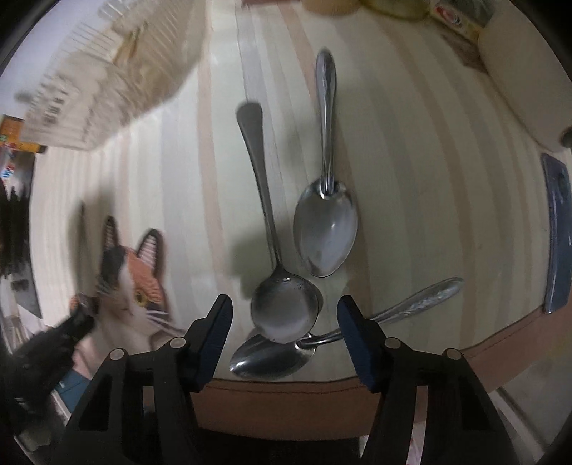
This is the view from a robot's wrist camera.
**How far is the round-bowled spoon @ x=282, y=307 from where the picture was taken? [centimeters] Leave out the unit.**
11.0

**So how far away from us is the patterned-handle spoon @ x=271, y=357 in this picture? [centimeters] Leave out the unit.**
11.9

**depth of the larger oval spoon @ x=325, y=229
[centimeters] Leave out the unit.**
10.6

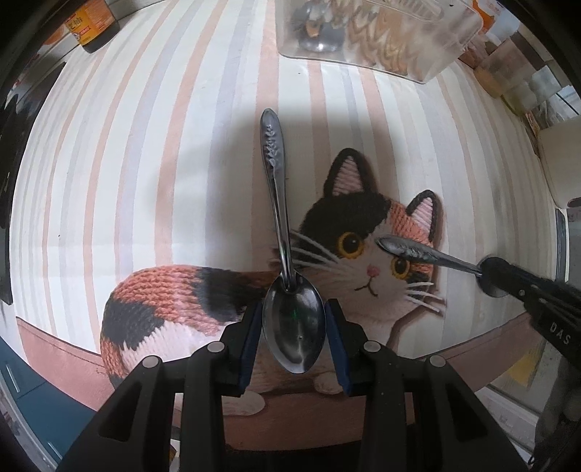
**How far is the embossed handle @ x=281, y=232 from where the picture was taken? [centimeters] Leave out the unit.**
11.9

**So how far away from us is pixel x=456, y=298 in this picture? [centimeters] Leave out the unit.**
13.6

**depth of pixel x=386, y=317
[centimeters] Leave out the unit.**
13.0

